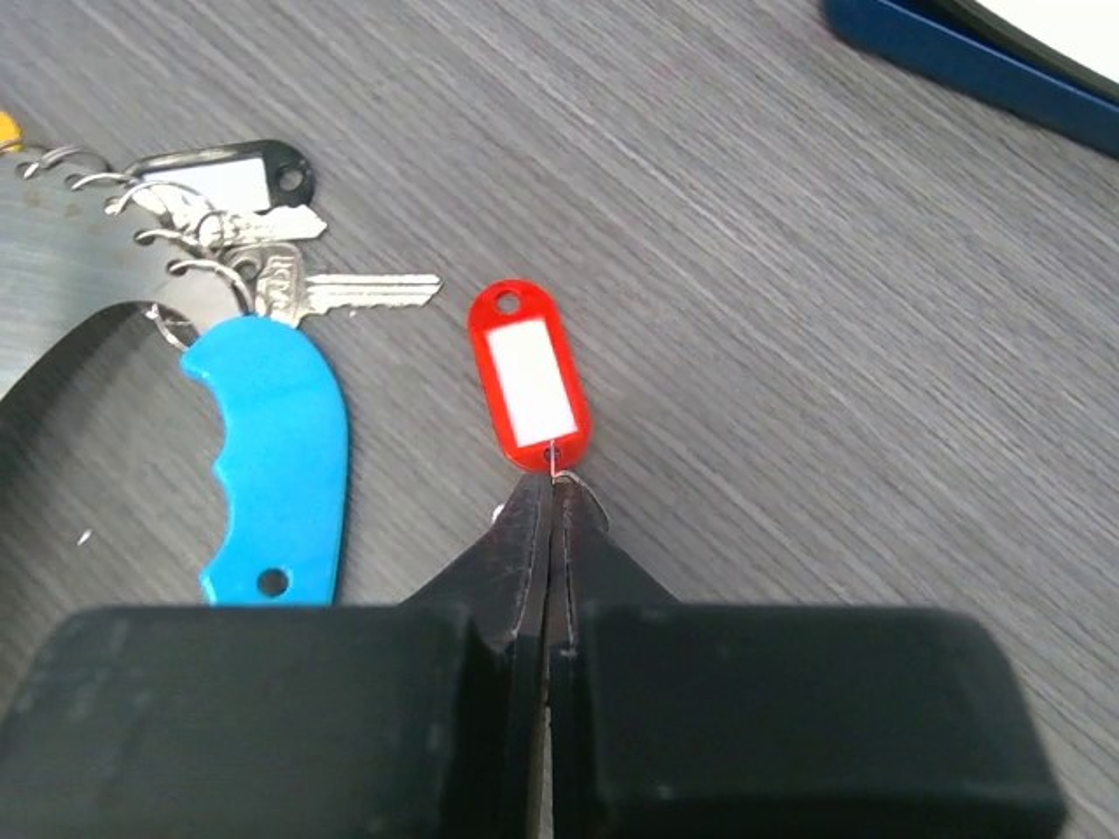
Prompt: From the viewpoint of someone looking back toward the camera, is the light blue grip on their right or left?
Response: Right.

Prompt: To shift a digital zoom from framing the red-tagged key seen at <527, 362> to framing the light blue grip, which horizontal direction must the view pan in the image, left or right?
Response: Left.

